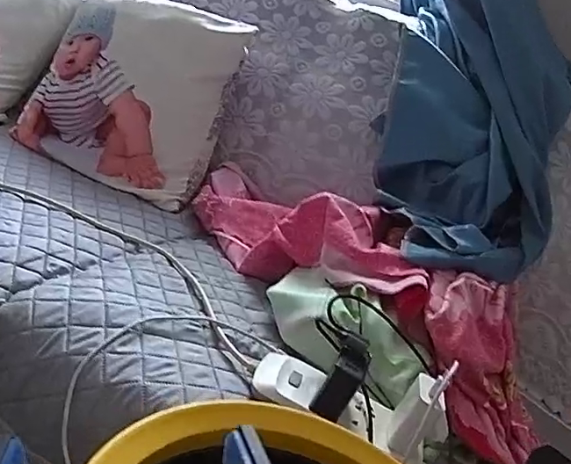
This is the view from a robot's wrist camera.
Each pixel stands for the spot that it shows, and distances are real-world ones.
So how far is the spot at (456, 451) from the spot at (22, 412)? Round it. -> Roughly 48 centimetres.
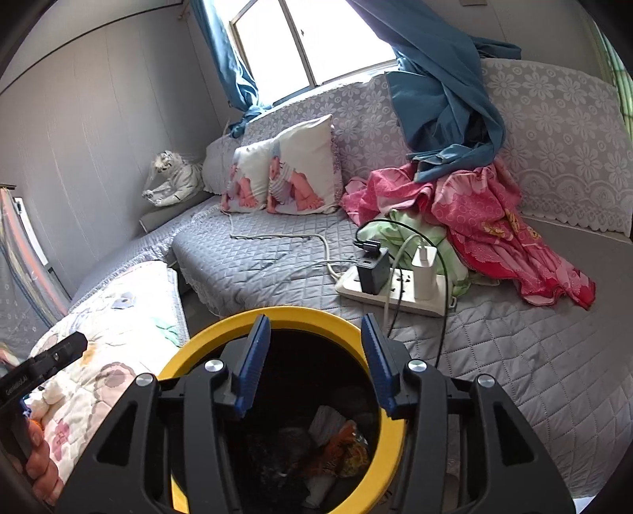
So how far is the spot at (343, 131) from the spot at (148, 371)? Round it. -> Roughly 96 centimetres.
